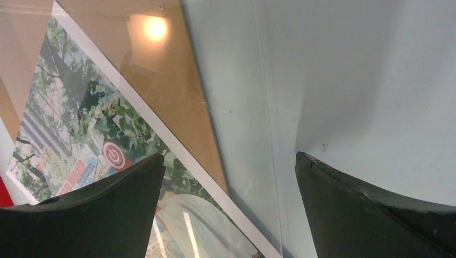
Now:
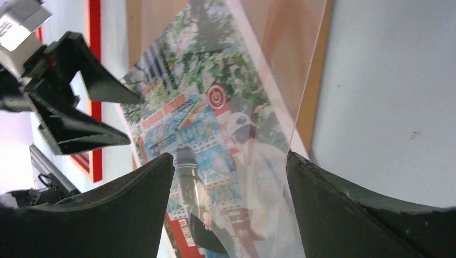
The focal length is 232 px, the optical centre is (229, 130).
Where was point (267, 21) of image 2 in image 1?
[128, 58]
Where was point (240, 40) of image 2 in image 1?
[110, 85]
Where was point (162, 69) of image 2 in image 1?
[47, 136]
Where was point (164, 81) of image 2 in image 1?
[55, 150]
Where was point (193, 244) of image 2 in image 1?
out of view
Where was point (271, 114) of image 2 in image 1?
[175, 161]
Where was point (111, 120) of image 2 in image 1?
[22, 204]
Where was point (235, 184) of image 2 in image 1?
[172, 243]
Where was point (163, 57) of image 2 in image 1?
[42, 123]
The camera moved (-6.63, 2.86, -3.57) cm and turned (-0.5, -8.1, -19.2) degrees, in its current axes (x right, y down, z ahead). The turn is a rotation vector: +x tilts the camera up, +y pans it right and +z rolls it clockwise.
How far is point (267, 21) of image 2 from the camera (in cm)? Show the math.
Same point in image 1: (128, 58)
Lens distortion: small
Without the rotation = (128, 58) rotated by (0.5, 8.1, 19.2) degrees = (192, 36)
Disparity in x = 192 - 267 = -75 px
Pixels from centre = 192 - 229 = -37 px
Depth = (focal length * move right - pixels from centre * move ahead) / disparity = (232 * (-6.63) - (-37) * (-3.57)) / (-75) = (-1538.16 - 132.09) / (-75) = -1670.25 / (-75) = 22.3 cm
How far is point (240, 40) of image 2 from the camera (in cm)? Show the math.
Same point in image 1: (110, 85)
Lens distortion: small
Without the rotation = (110, 85) rotated by (0.5, 8.1, 19.2) degrees = (168, 56)
Disparity in x = 168 - 240 = -72 px
Pixels from centre = 168 - 229 = -61 px
Depth = (focal length * move right - pixels from centre * move ahead) / disparity = (232 * (-6.63) - (-61) * (-3.57)) / (-72) = (-1538.16 - 217.77) / (-72) = -1755.93 / (-72) = 24.4 cm
